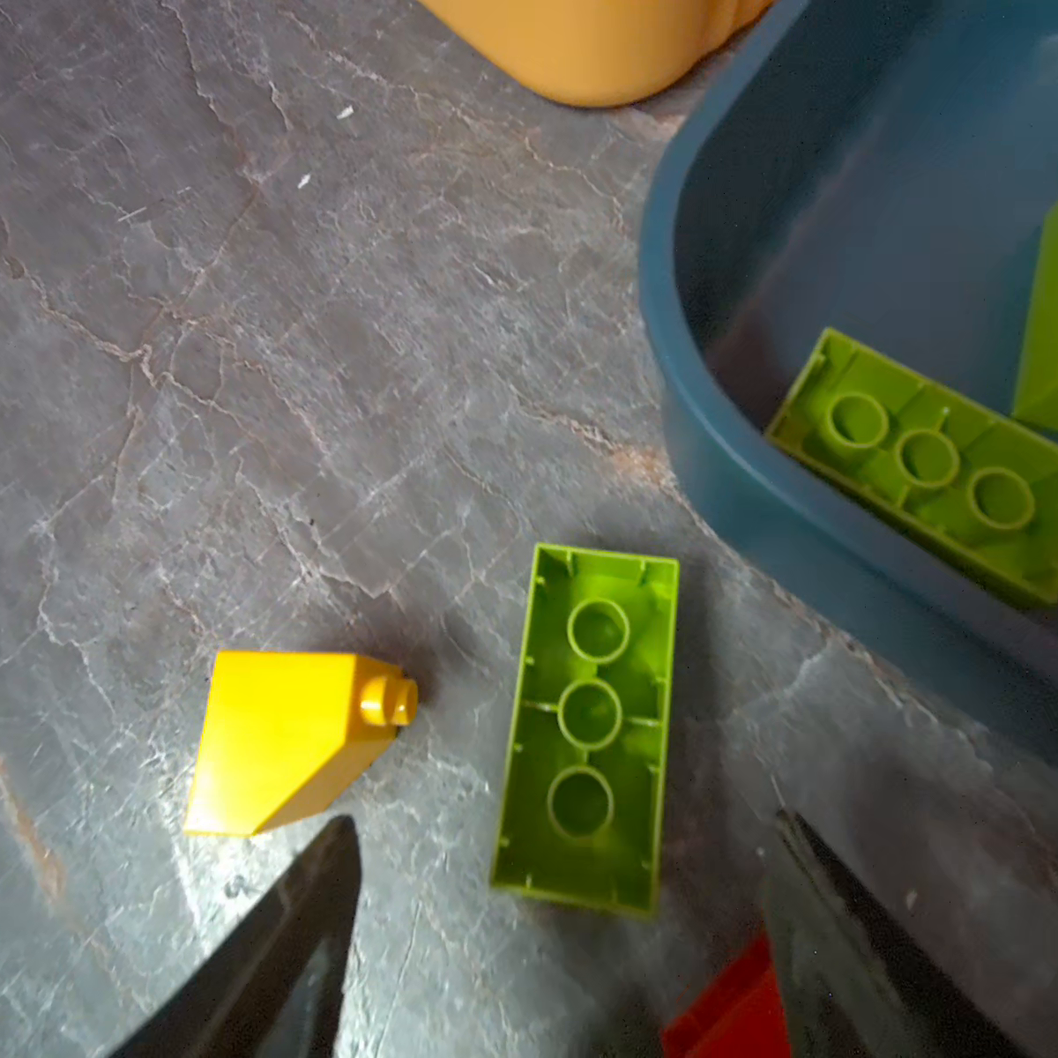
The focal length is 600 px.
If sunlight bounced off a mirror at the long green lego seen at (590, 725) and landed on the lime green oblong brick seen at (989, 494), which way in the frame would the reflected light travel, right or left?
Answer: Right
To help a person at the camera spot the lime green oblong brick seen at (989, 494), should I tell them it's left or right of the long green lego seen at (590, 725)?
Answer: Right
